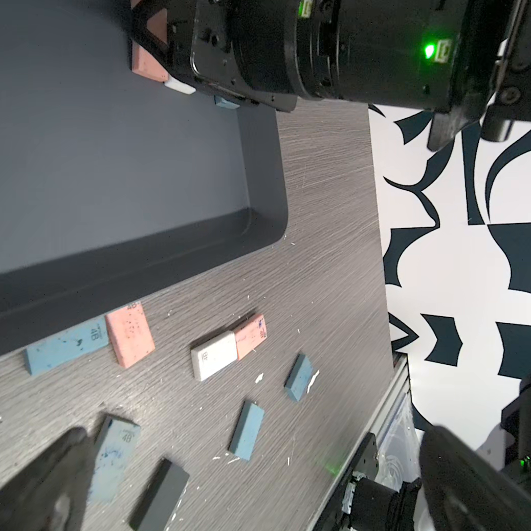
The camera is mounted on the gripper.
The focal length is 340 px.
Question: For a straight-on approach to the grey eraser at (164, 492), what lateral and vertical repositioning does the gripper need first? Answer in m.
Answer: left by 0.064, down by 0.176

Question: the blue eraser at (249, 424) less than 0.11 m from the end effector fingertips
Answer: No

Question: What is the forward (approach-axis) distance from the jaw tips to the white eraser at (215, 354)? Answer in m.
Answer: 0.165

Question: Work out how far left or right the white eraser at (215, 354) is from the claw. Answer in m.
Answer: left by 0.029

Question: Depth estimate for the grey eraser at (164, 492), please. Answer in m.
Answer: 0.255

